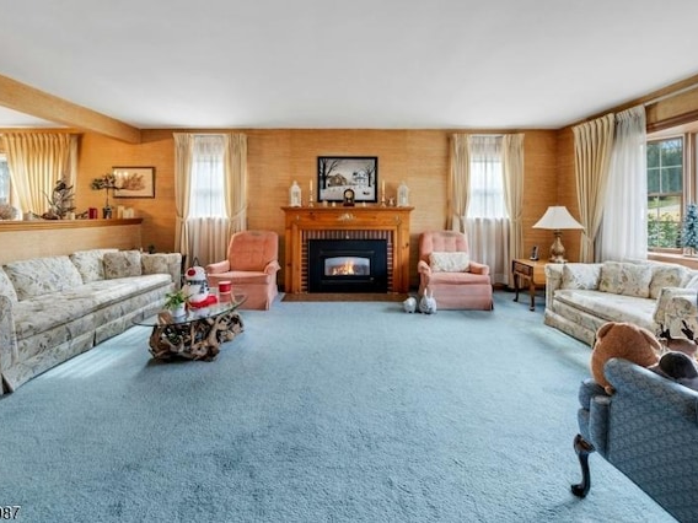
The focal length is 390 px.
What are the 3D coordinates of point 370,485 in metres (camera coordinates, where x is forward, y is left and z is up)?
(1.81, -0.10, -1.04)

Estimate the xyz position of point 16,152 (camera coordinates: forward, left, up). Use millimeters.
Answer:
(6318, 5365, 1754)

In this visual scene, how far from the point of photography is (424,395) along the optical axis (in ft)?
9.00

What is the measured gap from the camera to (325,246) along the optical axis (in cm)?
634

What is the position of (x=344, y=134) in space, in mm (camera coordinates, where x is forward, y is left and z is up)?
(6516, 73, 2110)

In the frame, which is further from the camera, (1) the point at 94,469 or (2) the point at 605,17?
(2) the point at 605,17

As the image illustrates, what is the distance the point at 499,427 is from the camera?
2.31 metres

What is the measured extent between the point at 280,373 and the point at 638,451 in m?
2.34

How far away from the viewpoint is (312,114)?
18.4 ft

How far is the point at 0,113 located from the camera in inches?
215

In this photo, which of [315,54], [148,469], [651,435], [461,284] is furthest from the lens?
[461,284]

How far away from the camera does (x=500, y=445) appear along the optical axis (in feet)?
6.99

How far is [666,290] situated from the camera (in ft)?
9.98

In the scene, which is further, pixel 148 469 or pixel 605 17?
pixel 605 17

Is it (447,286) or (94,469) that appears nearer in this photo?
(94,469)

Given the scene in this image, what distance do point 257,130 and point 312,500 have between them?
234 inches

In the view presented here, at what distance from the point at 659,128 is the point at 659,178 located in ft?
2.30

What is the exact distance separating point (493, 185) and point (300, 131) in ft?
10.9

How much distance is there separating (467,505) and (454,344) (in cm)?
228

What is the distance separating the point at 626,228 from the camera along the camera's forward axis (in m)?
4.97

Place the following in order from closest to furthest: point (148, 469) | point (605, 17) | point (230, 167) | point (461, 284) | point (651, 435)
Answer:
point (651, 435)
point (148, 469)
point (605, 17)
point (461, 284)
point (230, 167)

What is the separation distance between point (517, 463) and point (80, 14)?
4029 millimetres

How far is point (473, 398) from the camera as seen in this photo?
2.70 meters
